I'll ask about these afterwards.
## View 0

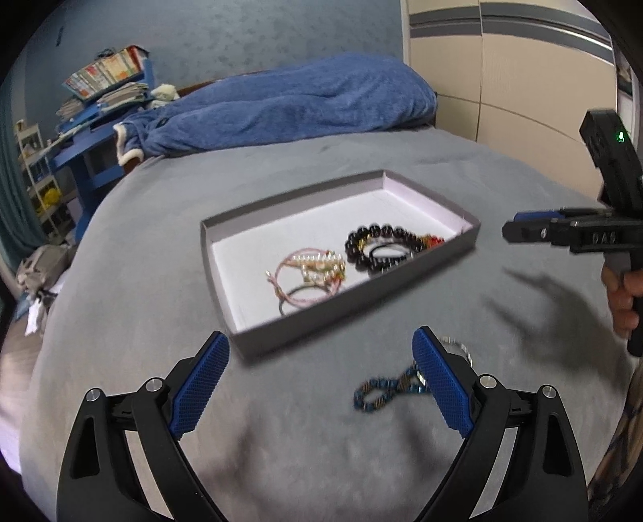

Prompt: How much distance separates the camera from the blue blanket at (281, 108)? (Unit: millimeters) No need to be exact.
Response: 815

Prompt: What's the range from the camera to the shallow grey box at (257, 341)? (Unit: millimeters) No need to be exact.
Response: 167

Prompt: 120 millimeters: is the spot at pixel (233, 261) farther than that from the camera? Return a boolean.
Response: true

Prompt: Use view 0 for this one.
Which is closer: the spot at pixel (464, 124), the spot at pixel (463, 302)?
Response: spot at pixel (463, 302)

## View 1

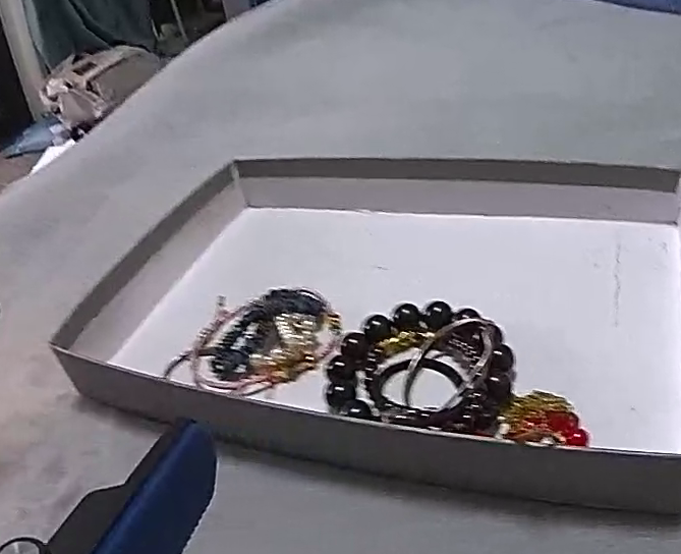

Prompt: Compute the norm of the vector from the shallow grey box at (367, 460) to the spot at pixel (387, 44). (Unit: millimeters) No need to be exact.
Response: 597

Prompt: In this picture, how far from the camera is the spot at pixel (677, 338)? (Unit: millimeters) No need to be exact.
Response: 250

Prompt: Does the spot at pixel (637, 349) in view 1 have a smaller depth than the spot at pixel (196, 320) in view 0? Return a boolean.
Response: false

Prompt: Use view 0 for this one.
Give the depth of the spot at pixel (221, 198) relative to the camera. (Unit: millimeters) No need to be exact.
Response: 424

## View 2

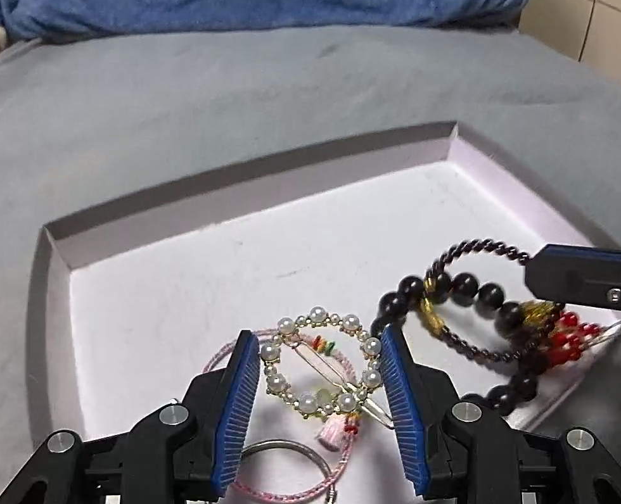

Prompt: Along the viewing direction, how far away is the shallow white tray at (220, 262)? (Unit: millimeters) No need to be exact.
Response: 210

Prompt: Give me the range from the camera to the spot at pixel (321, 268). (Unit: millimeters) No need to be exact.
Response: 210

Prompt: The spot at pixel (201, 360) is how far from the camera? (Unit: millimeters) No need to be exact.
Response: 168

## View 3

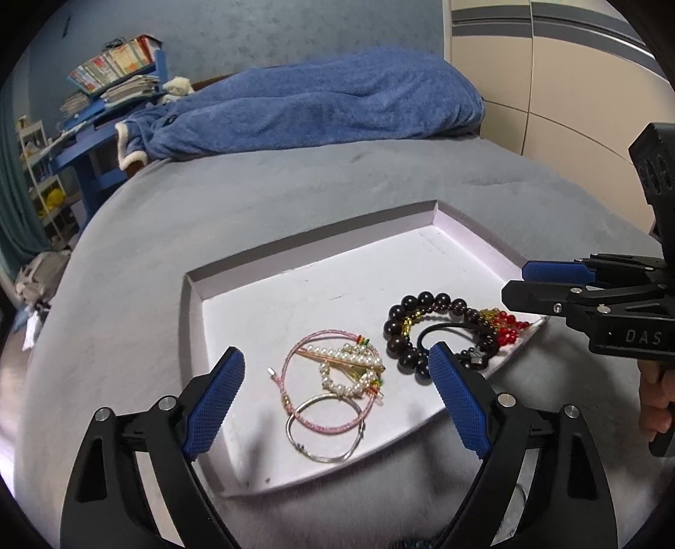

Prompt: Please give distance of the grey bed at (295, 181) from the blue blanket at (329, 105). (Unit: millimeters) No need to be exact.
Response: 495

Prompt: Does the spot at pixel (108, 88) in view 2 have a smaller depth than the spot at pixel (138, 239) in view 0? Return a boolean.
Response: false

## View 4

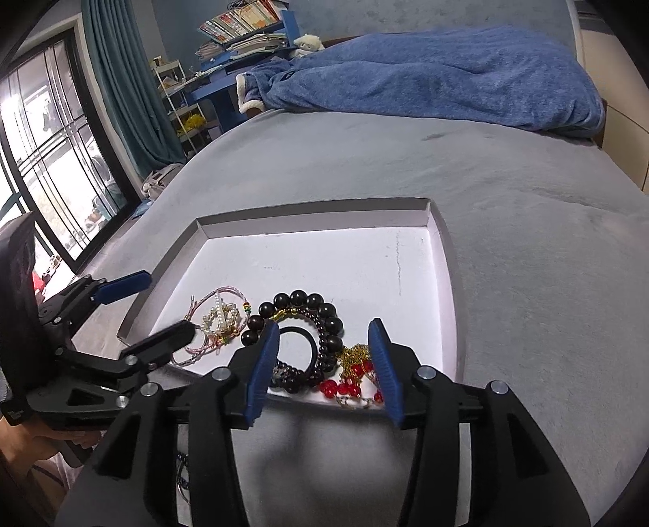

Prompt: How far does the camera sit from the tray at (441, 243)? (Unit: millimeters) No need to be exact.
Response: 193

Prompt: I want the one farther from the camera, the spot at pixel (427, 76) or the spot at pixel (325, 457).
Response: spot at pixel (427, 76)

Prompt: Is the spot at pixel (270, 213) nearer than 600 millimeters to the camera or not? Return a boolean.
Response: true

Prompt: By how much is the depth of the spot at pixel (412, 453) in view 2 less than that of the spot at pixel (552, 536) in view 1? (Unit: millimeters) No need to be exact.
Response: 123

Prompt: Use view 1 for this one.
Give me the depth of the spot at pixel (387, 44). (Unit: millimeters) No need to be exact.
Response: 713

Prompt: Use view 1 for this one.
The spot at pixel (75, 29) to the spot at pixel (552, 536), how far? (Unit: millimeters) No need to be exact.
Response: 2108

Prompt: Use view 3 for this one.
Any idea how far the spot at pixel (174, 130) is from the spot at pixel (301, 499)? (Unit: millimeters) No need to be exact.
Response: 983

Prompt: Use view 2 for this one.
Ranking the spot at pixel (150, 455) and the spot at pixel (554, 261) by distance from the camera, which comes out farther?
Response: spot at pixel (554, 261)

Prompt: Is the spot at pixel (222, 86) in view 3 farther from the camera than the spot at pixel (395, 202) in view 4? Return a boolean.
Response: true

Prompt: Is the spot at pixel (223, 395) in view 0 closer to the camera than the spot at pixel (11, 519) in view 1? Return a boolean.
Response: true

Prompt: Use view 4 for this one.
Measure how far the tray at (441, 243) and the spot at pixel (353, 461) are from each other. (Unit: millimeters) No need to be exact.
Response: 179

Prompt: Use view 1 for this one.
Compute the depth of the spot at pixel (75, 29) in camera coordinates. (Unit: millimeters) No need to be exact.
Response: 1838

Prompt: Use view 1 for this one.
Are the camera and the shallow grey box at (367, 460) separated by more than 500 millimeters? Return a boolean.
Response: false

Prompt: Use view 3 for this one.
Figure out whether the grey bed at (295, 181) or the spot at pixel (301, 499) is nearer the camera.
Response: spot at pixel (301, 499)

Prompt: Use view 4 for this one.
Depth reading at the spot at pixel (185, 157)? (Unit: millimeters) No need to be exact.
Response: 1761

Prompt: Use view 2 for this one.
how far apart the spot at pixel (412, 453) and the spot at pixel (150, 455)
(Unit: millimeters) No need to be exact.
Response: 54

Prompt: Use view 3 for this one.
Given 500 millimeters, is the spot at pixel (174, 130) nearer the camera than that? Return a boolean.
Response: false

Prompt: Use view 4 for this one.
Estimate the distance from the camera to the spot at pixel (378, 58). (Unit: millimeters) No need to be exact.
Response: 719

